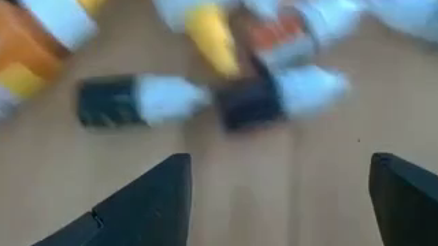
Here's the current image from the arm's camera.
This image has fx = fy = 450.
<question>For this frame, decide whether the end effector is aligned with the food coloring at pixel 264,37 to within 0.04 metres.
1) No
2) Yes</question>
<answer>2</answer>
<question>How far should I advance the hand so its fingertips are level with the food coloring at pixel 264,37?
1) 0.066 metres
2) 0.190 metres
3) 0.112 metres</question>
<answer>1</answer>
